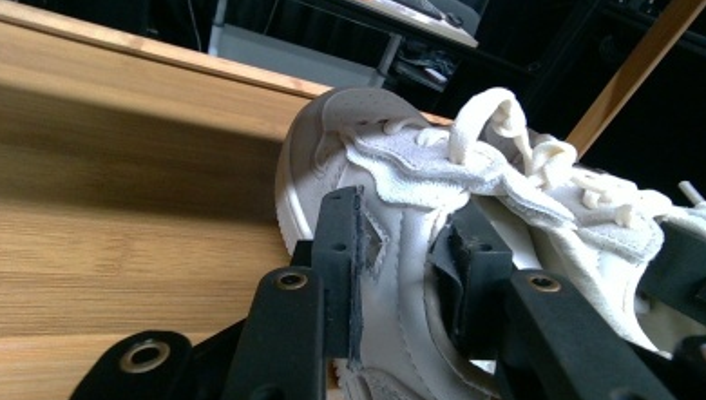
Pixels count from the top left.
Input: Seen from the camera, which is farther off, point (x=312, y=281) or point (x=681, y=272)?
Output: point (x=681, y=272)
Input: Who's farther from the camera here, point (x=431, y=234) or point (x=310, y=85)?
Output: point (x=310, y=85)
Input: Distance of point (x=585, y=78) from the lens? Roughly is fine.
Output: approx. 130 cm
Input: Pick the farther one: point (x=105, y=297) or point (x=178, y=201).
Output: point (x=178, y=201)
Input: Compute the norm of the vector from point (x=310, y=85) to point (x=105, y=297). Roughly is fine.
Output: approx. 21 cm
